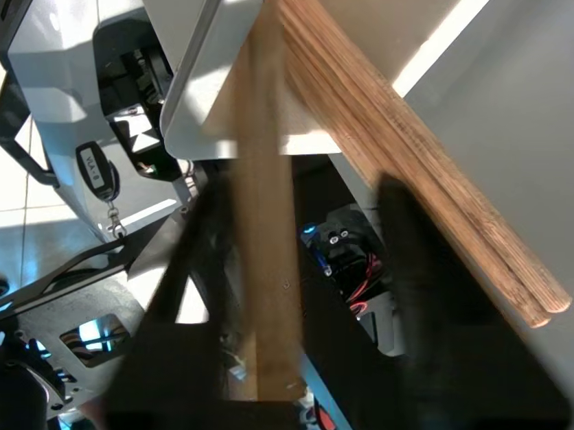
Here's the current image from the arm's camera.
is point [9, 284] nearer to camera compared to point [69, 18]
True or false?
false
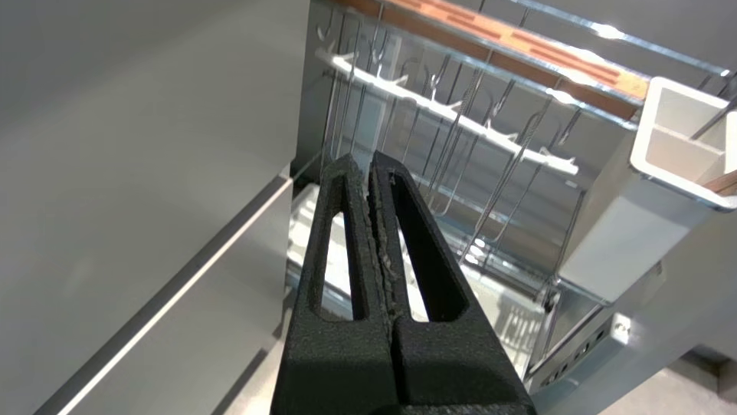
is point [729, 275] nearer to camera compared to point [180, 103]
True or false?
false
